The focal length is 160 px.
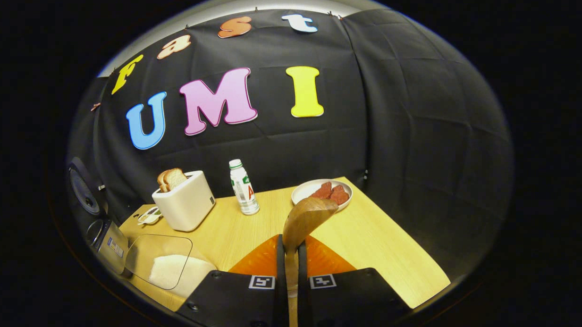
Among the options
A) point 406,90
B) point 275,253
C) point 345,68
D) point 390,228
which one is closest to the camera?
point 275,253

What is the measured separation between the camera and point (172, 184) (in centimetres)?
36.3

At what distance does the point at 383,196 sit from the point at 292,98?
0.790 m

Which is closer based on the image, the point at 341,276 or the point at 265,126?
the point at 341,276

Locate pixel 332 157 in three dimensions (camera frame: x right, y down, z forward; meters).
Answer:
(0.216, -0.038, 0.782)

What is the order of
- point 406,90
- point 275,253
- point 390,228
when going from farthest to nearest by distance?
1. point 406,90
2. point 390,228
3. point 275,253

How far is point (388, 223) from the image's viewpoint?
317 millimetres

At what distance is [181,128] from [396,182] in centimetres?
114.0

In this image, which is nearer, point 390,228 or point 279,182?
point 390,228

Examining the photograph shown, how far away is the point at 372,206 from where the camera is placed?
409 mm

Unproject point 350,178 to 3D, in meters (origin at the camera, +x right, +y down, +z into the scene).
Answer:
(0.351, 0.099, 0.847)

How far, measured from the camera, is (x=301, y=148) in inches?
28.85

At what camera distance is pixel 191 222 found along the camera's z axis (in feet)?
1.240

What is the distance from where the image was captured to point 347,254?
0.841 ft

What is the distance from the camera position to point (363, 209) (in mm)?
407

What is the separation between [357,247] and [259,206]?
36.9cm

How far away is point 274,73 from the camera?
2.007ft

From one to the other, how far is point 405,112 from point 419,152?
0.227m

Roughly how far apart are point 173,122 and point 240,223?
0.622 meters

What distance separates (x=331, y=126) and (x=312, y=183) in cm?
35.8

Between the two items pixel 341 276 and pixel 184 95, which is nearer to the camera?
pixel 341 276

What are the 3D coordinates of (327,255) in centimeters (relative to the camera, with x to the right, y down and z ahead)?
(2.8, 7.8, 9.3)

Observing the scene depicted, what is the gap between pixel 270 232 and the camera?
371mm
